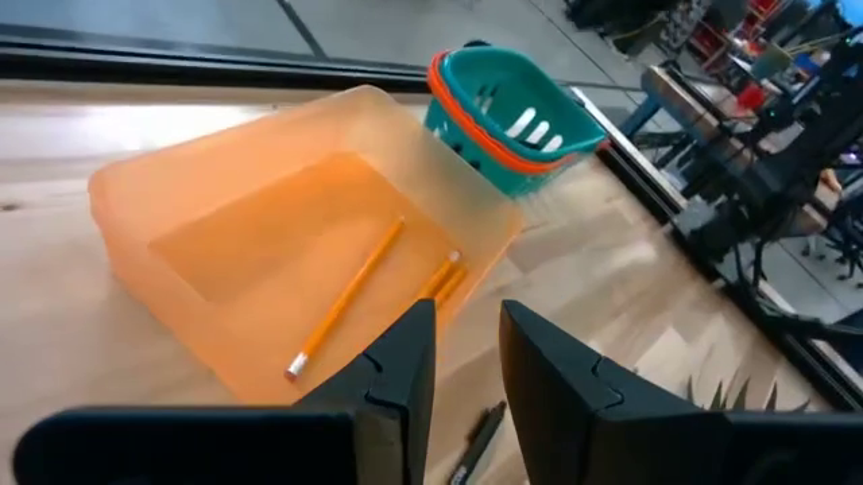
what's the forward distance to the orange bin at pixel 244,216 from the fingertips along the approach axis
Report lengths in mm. Around 211mm
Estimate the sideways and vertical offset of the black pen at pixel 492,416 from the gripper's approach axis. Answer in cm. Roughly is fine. Right 3cm; down 17cm
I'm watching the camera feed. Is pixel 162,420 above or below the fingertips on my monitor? Below
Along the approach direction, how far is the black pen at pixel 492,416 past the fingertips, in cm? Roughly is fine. Around 16cm
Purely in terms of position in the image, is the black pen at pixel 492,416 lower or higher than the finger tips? Lower
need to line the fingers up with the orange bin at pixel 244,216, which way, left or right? Left
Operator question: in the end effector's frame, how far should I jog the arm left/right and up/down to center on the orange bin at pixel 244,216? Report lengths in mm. Left 150mm; down 33mm
